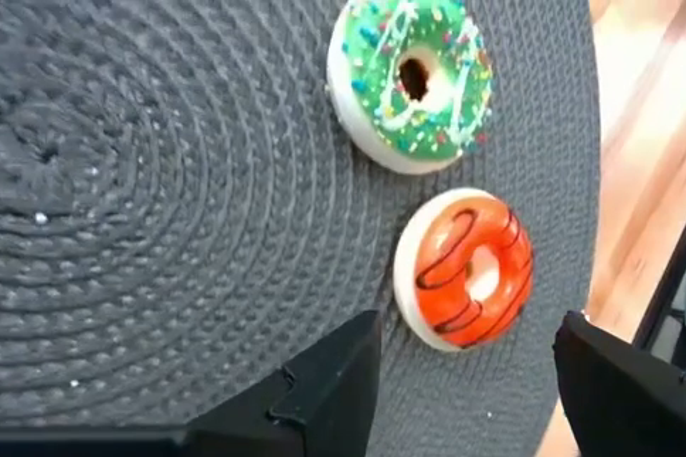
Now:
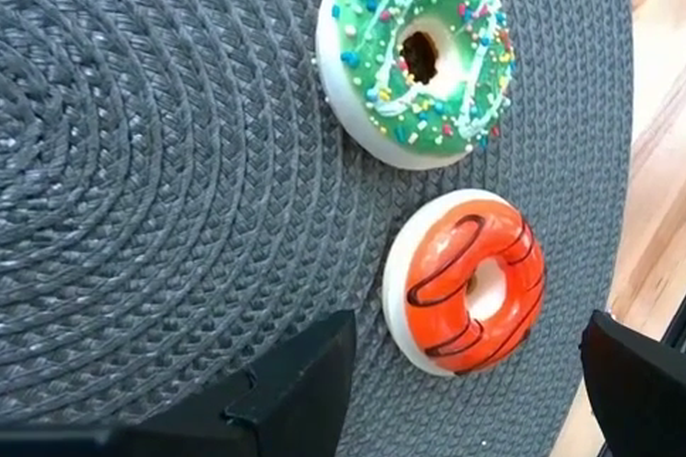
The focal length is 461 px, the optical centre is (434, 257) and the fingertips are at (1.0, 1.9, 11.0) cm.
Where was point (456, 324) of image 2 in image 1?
[458, 304]
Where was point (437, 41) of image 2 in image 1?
[427, 65]
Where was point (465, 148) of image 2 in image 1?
[456, 153]
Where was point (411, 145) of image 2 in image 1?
[412, 153]
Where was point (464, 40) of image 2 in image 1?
[449, 63]
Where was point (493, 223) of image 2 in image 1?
[484, 215]
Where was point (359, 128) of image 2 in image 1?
[368, 142]
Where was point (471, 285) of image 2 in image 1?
[469, 270]
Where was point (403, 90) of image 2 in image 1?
[402, 108]
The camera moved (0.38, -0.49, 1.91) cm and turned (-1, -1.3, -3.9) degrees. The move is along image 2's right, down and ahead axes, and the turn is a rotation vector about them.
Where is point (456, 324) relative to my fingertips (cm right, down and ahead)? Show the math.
Same point in image 1: (458, 304)
Lens distortion: small
With the camera's turn undone = (458, 304) rotated by (1, 1.3, 3.9) degrees = (465, 298)
Shift in y = 298 - 324 = -26 px
Pixels from centre = 298 - 257 = 41 px
Depth = (focal length * move down - pixels from centre * move ahead) / shift = (461 * (-0.49) - 41 * 1.91) / (-26) = (-225.89 - 78.31) / (-26) = -304.2 / (-26) = 11.7 cm
Right of the camera = (x - centre x) * depth / focal length = (456 - 434) * 11.7 / 461 = 0.6 cm
Down from the camera = (y - centre y) * depth / focal length = (324 - 257) * 11.7 / 461 = 1.7 cm
From the fingertips = (right, down, depth) - fingertips = (0.6, 1.7, 11.7) - (1.0, 1.9, 11.0) = (-0.4, -0.2, 0.7) cm
Between the fingers? maybe
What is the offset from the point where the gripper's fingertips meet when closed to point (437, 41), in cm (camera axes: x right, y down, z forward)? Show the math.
Same point in image 1: (427, 65)
Lens distortion: small
With the camera's turn undone = (427, 65) rotated by (1, 1.3, 3.9) degrees = (451, 56)
Shift in y = 56 - 41 = 15 px
Pixels from centre = 56 - 257 = -201 px
Depth = (focal length * move down - pixels from centre * move ahead) / shift = (461 * (-0.49) - (-201) * 1.91) / 15 = (-225.89 - (-383.91)) / 15 = 158.02 / 15 = 10.5 cm
Right of the camera = (x - centre x) * depth / focal length = (437 - 434) * 10.5 / 461 = 0.1 cm
Down from the camera = (y - centre y) * depth / focal length = (41 - 257) * 10.5 / 461 = -4.9 cm
From the fingertips = (right, down, depth) - fingertips = (0.1, -4.9, 10.5) - (1.0, 1.9, 11.0) = (-0.9, -6.8, -0.5) cm
Between the fingers? no
